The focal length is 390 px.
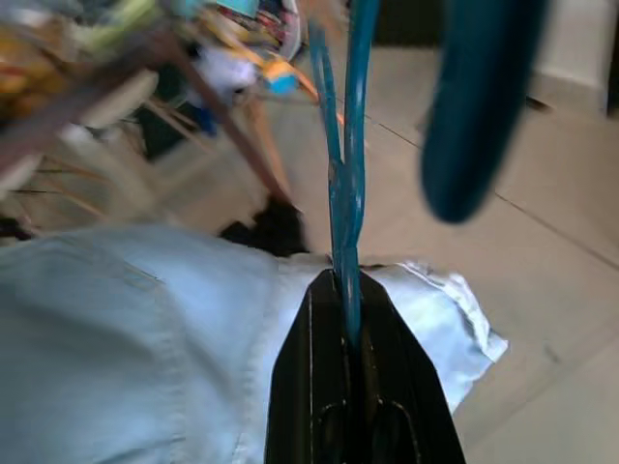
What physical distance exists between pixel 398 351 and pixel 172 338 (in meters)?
0.183

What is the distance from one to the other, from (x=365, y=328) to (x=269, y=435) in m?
0.025

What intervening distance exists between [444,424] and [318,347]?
0.024m

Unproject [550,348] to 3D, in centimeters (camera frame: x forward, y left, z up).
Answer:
(77.0, -46.9, -24.5)

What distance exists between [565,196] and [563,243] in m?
0.117

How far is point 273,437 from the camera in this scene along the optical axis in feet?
0.204

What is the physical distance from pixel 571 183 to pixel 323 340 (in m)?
1.002

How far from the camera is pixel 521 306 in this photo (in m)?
0.816

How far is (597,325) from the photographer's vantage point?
30.37 inches

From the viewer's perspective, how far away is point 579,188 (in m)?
0.871

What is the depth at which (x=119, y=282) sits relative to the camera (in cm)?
23.7

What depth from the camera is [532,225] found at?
0.878 m

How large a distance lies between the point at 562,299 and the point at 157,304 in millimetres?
837

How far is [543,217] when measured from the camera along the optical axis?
878 mm

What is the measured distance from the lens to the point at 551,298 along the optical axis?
2.640 ft

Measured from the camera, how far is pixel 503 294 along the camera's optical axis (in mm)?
839

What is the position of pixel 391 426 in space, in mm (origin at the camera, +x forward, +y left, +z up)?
(63, -13, -33)

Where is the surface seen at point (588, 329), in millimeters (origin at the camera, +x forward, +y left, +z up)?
(771, -544, -208)

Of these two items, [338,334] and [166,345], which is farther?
[166,345]
